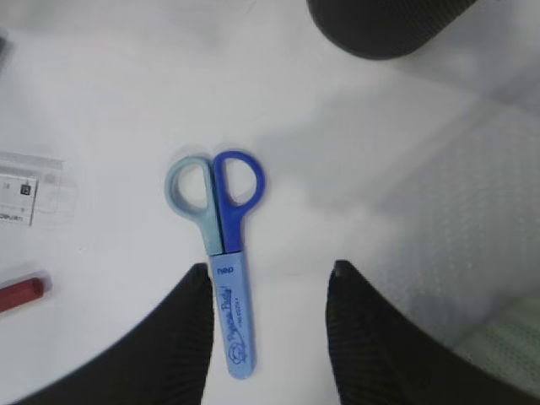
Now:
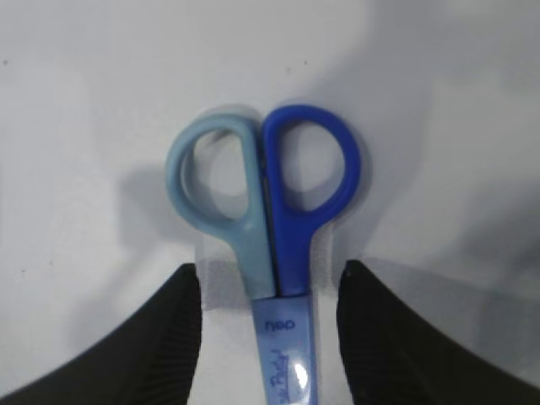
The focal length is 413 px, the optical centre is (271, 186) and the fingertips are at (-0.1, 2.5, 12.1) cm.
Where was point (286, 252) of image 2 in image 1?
[227, 227]
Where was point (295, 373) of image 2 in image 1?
[235, 301]
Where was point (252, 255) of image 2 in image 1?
[210, 230]
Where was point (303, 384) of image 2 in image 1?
[240, 308]
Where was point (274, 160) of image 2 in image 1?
[220, 180]
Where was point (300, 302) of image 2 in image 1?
[236, 256]
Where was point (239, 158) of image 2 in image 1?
[201, 179]
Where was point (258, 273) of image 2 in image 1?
[213, 240]
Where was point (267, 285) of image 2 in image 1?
[218, 247]
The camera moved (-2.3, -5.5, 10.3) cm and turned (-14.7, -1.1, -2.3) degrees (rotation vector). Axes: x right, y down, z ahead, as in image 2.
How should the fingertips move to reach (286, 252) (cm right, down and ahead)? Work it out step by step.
Same point in image 1: (227, 227)
Lens distortion: small
Corrected for the turn = (227, 227) rotated by (14.7, 1.1, 2.3) degrees = (235, 119)
Disparity in y = 119 - 252 = -133 px
Pixels from centre = 119 - 186 = -67 px
Depth = (focal length × move down - pixels from centre × move ahead) / disparity = (413 × (-5.5) - (-67) × 10.3) / (-133) = (-2271.5 - (-690.1)) / (-133) = -1581.4 / (-133) = 11.9 cm
Right of the camera = (x - centre x) × depth / focal length = (286 - 271) × 11.9 / 413 = 0.4 cm
Down from the camera = (y - centre y) × depth / focal length = (252 - 186) × 11.9 / 413 = 1.9 cm
From the fingertips = (right, down, depth) - fingertips = (0.4, 1.9, 11.9) - (-0.1, 2.5, 12.1) = (0.5, -0.6, -0.2) cm
Between the fingers? yes
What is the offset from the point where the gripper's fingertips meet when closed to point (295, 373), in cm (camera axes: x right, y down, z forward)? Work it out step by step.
Same point in image 1: (235, 301)
Lens distortion: small
Corrected for the turn = (235, 301) rotated by (14.7, 1.1, 2.3) degrees = (242, 191)
Disparity in y = 191 - 373 = -182 px
Pixels from centre = 191 - 186 = 5 px
Depth = (focal length × move down - pixels from centre × move ahead) / disparity = (413 × (-5.5) - 5 × 10.3) / (-182) = (-2271.5 - 51.5) / (-182) = -2323 / (-182) = 12.8 cm
Right of the camera = (x - centre x) × depth / focal length = (295 - 271) × 12.8 / 413 = 0.7 cm
Down from the camera = (y - centre y) × depth / focal length = (373 - 186) × 12.8 / 413 = 5.8 cm
From the fingertips = (right, down, depth) - fingertips = (0.7, 5.8, 12.8) - (-0.1, 2.5, 12.1) = (0.8, 3.3, 0.7) cm
Between the fingers? no
